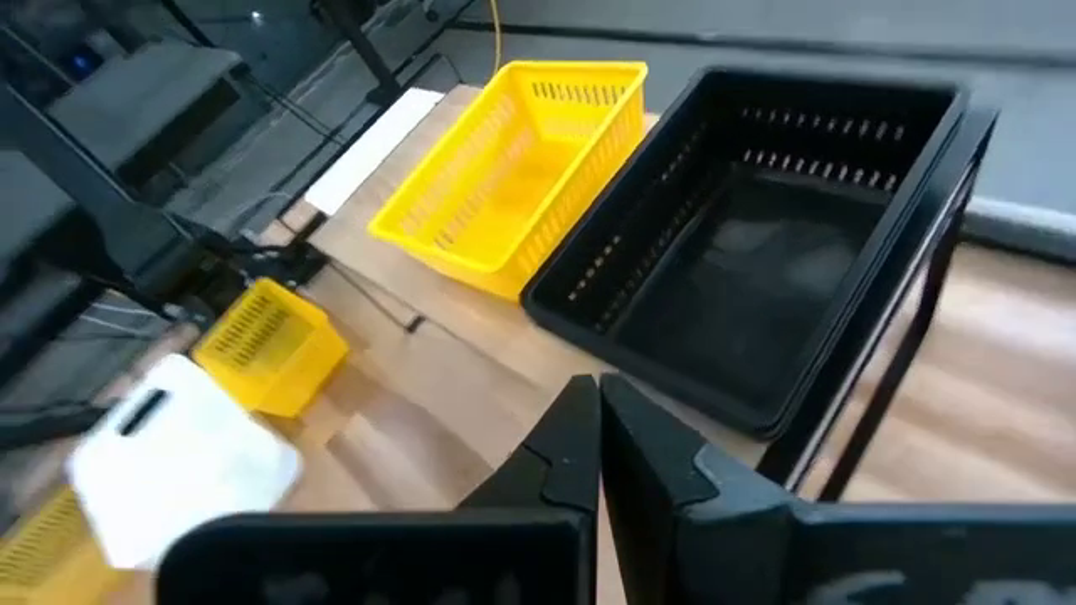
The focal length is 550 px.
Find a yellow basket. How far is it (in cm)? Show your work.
Position in the image: (271, 352)
Opposite edges: (234, 395), (313, 306)
Apparent size = sqrt((313 - 234)^2 + (395 - 306)^2) = 119 px
True size ≈ 13.3 cm
Depth = focal length * true size / apparent size = 550 * 13.3 / 119 = 61.5 cm
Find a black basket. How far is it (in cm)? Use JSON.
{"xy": [703, 276], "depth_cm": 25.4}
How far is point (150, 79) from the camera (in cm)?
98.8
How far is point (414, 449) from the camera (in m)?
0.476
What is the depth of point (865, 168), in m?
0.238
